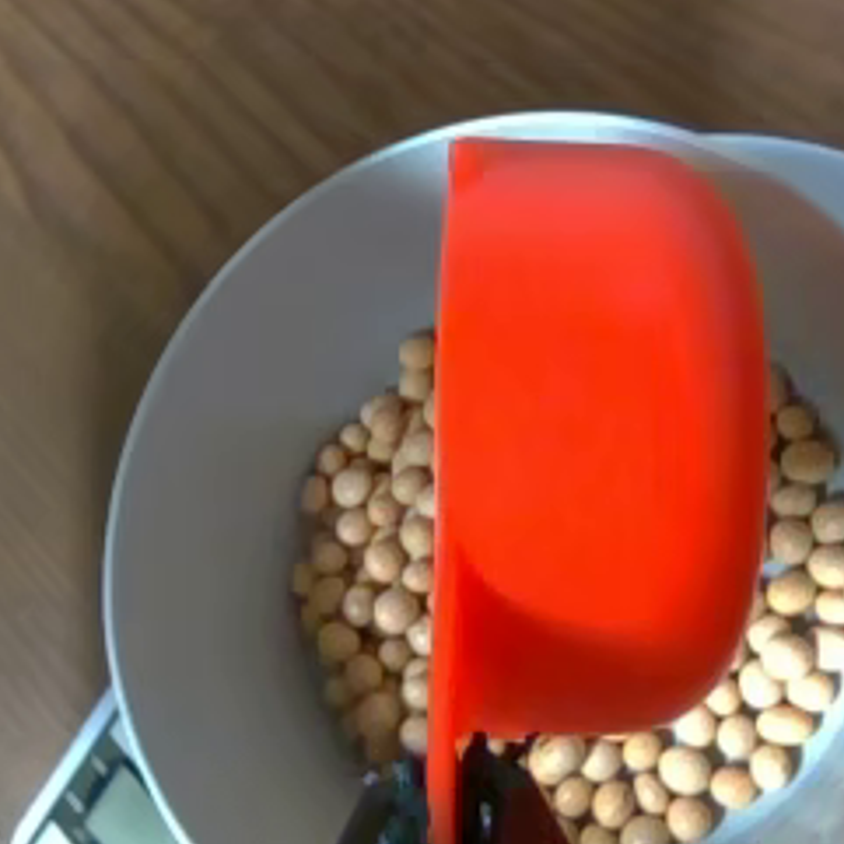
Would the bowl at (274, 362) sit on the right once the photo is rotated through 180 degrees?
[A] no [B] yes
[B] yes
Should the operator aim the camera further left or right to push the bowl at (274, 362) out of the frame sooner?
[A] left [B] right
[B] right
